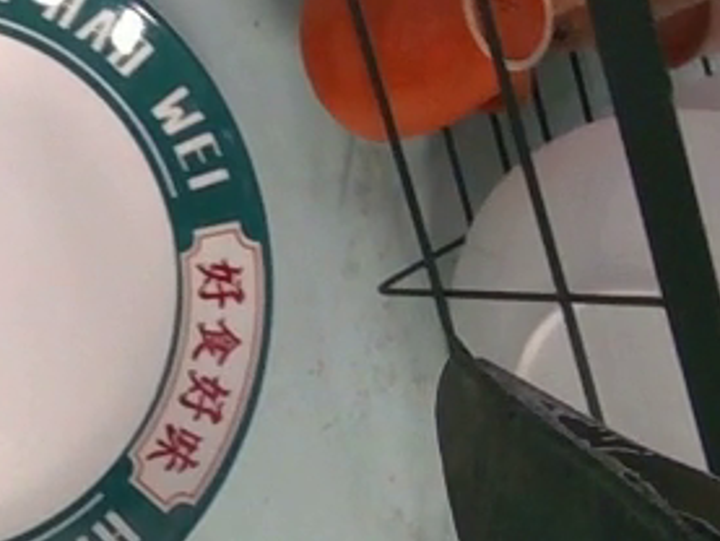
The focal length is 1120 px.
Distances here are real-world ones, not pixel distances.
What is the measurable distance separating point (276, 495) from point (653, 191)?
0.562 feet

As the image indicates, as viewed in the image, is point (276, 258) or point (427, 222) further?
point (427, 222)

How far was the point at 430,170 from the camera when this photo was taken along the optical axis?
419 mm

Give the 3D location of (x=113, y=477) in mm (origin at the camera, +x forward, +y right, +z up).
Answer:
(321, -72, -60)

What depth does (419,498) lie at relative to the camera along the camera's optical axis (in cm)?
42.1

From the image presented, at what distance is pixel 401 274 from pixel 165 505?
0.114m

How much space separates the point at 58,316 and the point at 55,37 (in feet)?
0.261

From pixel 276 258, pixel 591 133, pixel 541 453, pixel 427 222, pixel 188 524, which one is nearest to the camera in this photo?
pixel 541 453

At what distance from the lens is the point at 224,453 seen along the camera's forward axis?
1.091 ft

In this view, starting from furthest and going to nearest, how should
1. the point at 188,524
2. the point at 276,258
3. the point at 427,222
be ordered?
the point at 427,222
the point at 276,258
the point at 188,524

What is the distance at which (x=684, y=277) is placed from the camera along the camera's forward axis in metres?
0.271

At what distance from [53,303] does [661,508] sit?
9.43 inches

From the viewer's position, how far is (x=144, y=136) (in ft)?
1.076

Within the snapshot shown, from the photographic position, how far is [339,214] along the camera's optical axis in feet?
1.302

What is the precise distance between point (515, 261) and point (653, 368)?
2.18 inches

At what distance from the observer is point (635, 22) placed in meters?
0.258

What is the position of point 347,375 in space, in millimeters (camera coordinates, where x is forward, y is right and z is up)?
(399, -6, -37)

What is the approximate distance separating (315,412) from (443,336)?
0.064 meters

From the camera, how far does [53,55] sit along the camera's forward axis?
0.308 metres

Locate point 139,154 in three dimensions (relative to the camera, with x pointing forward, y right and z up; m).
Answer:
(0.328, -0.066, 0.035)

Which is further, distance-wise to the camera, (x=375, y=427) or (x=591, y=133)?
(x=375, y=427)

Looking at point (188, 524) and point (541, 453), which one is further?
point (188, 524)

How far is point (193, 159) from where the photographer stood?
336 mm
